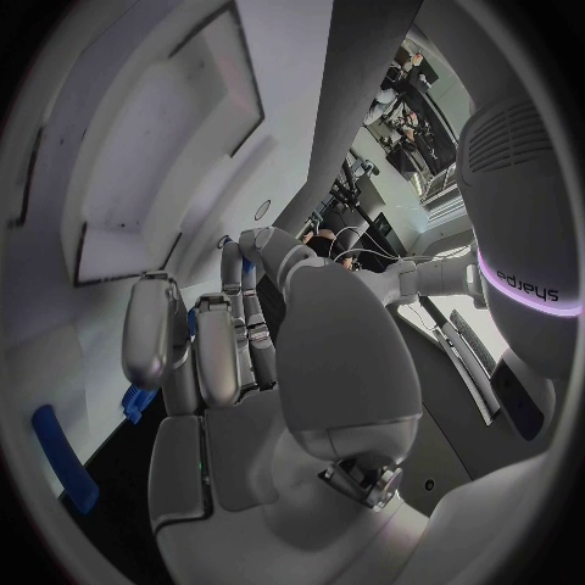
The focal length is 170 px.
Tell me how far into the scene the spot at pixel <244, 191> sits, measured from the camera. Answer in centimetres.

The spot at pixel <244, 191> sits about 10.6 cm away.

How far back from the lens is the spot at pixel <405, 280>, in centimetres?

Close to 50.7 cm.

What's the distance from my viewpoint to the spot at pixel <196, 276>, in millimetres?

130 mm, roughly.

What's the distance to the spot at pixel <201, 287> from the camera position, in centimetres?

The camera is 16.3 cm from the spot at pixel <201, 287>.

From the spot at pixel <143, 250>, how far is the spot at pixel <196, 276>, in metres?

Just about 0.093 m.

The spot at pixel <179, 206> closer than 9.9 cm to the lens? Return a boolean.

True

